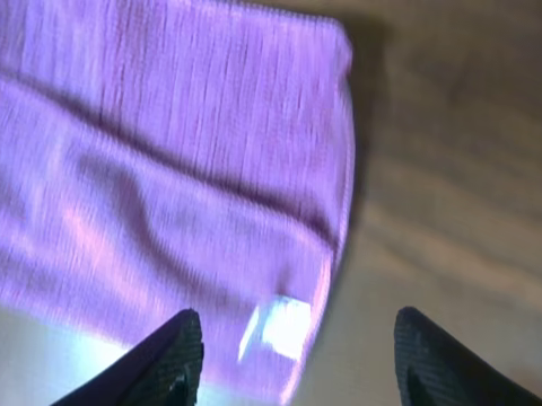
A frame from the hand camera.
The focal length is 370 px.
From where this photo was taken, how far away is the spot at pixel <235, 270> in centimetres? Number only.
17.7
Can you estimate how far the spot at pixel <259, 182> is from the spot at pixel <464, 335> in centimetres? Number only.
13.1
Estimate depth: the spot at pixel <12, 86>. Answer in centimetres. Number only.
17.0
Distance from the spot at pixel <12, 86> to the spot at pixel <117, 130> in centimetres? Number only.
5.1
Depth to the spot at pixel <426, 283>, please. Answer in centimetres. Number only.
17.8
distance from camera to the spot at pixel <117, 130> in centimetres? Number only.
16.9
